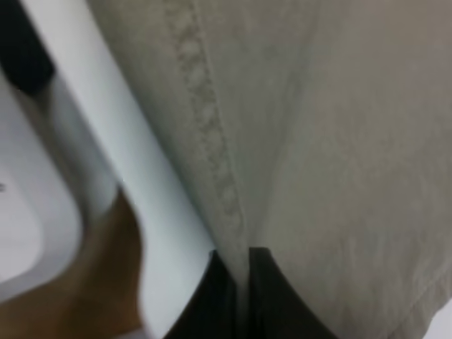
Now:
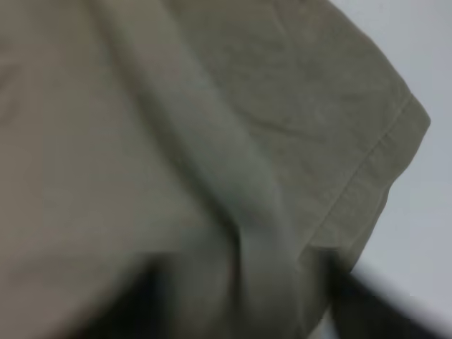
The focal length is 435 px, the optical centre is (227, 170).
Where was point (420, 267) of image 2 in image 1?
out of view
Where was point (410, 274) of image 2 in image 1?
out of view
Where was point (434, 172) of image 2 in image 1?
out of view
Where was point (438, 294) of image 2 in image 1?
out of view
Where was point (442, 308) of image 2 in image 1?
out of view
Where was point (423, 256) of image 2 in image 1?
out of view
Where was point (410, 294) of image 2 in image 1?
out of view
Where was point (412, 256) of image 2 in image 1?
out of view
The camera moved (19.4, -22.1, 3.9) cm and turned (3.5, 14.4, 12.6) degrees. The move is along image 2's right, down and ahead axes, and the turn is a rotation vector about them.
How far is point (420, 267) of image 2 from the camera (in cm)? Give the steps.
In image 1: out of view, so can't triangulate
Depth: about 27.1 cm
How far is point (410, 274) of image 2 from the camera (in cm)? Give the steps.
In image 1: out of view, so can't triangulate
Depth: about 26.9 cm
